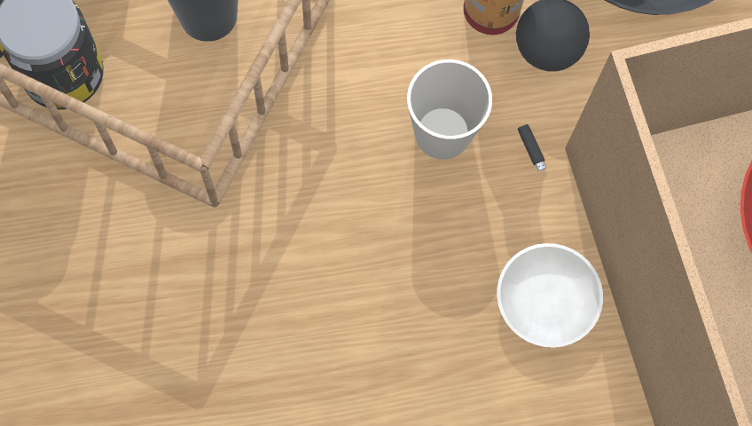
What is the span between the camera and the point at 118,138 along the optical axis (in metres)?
1.208

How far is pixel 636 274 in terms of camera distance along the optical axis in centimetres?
108.6

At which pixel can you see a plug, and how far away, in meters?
(532,146), 1.207 meters

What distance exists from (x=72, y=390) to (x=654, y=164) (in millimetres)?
528

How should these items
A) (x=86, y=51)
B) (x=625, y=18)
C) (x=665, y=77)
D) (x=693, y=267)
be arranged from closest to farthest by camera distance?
(x=693, y=267) < (x=665, y=77) < (x=86, y=51) < (x=625, y=18)

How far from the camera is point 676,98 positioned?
1133 millimetres

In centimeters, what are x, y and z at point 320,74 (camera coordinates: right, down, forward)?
(-5.1, -12.8, 123.1)

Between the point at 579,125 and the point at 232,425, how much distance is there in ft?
1.291

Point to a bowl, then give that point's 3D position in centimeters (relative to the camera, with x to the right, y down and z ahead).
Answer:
(550,295), at (15.4, 7.2, 117.1)

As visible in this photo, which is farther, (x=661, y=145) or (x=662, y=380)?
(x=661, y=145)

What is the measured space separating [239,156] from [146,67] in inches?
5.11

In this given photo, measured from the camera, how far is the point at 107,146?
3.835 feet

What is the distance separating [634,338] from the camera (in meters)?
1.139

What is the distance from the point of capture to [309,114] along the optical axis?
121.9cm

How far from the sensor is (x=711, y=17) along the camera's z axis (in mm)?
1256

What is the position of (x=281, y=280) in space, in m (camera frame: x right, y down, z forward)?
(-0.083, 0.060, 1.174)

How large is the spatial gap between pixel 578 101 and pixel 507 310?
0.213m

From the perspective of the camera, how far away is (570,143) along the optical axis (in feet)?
3.905

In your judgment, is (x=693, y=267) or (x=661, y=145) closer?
(x=693, y=267)
